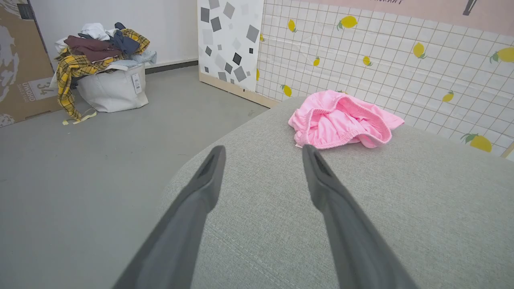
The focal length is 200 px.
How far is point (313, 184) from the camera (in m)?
0.088
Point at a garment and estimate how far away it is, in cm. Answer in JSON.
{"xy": [341, 120], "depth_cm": 36.3}
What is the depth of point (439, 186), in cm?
29.0
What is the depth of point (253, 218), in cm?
24.6
